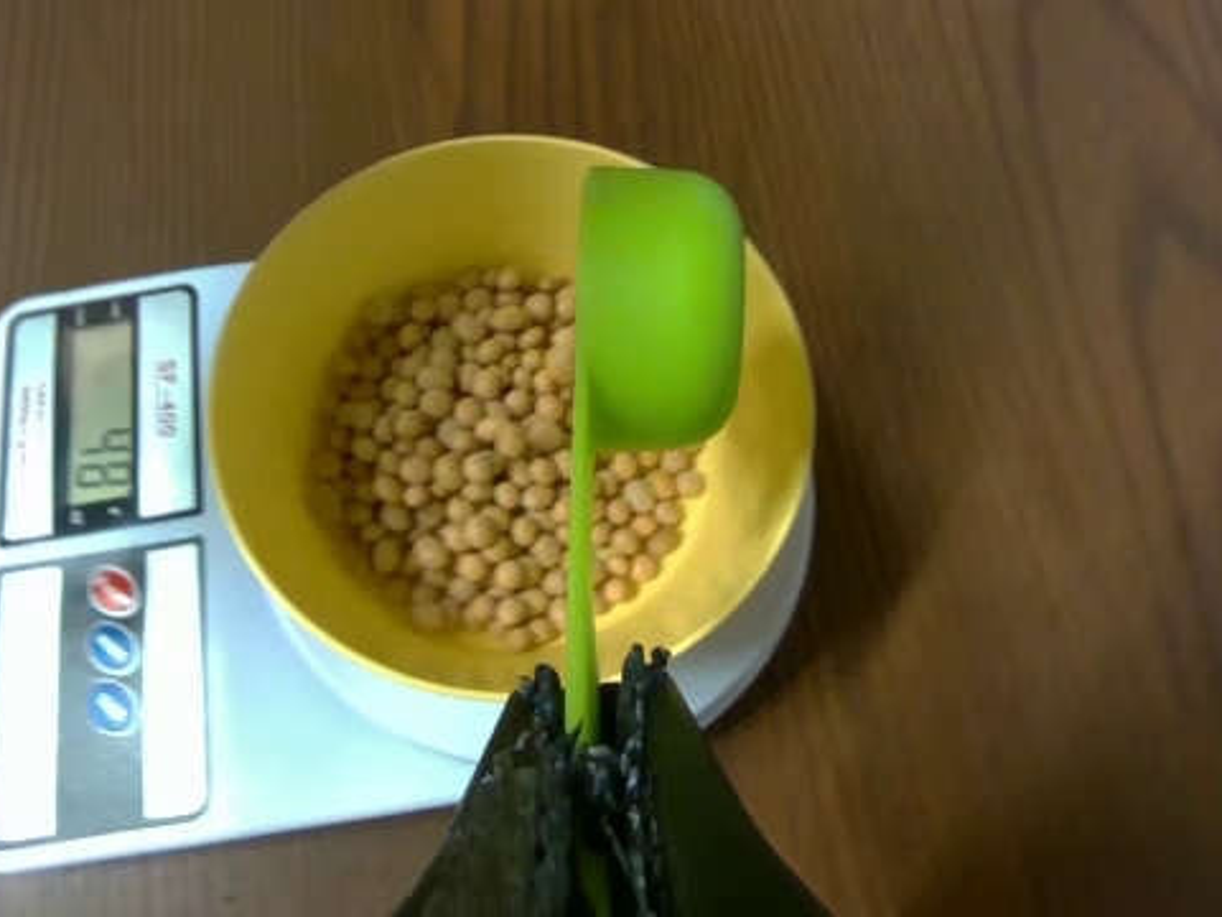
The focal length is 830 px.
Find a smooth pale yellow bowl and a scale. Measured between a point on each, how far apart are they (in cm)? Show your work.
Smooth pale yellow bowl: at (469, 202), depth: about 19.0 cm
Scale: at (176, 729), depth: about 19.8 cm
Gap across the image: about 14.4 cm
Depth gap = 19.8 - 19.0 = 0.8 cm
Distance = sqrt(gap across the image^2 + depth gap^2) = sqrt(14.4^2 + 0.8^2) = 14.4 cm
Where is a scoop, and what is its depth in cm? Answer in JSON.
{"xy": [663, 233], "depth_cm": 11.4}
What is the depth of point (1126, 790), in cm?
22.7
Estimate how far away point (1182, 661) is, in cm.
23.9
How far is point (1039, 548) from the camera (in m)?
0.246
